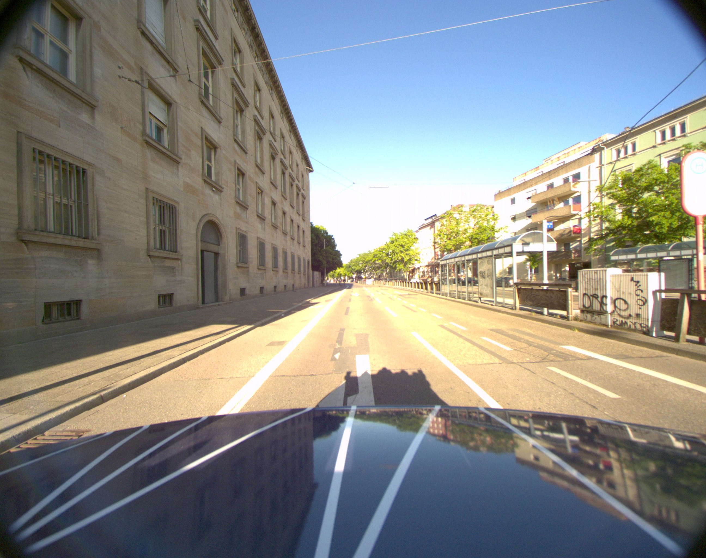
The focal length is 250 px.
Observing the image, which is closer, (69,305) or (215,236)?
(69,305)

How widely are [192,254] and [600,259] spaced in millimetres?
39432

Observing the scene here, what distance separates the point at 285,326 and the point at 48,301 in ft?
19.3

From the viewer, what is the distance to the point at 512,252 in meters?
9.57

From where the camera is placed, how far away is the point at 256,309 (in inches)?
506

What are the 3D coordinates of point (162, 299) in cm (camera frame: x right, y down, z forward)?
(-745, 67, 961)

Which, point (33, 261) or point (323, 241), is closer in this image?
point (33, 261)

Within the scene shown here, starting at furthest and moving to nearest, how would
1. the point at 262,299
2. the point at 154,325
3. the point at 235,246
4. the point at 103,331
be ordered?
the point at 262,299 > the point at 235,246 > the point at 154,325 > the point at 103,331

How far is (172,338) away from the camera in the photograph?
6.86m

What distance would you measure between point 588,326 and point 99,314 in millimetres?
13660

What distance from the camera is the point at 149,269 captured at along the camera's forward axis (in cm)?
896

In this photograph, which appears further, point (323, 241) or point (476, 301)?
point (323, 241)

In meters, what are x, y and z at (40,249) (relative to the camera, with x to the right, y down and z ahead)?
(-7.39, -0.76, 5.84)

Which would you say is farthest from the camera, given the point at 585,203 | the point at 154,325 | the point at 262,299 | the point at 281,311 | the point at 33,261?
the point at 585,203

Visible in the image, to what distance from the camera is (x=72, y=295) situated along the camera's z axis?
21.4 feet

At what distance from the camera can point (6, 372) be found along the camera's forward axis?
4.34 meters

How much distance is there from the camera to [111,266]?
7.59m

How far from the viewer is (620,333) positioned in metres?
5.78

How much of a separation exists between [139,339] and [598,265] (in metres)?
40.5

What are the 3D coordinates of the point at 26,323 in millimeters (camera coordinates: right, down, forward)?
(-7400, 937, 5601)

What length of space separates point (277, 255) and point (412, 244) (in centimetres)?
4684

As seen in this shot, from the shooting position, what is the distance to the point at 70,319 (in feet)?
21.6

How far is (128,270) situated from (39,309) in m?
2.53
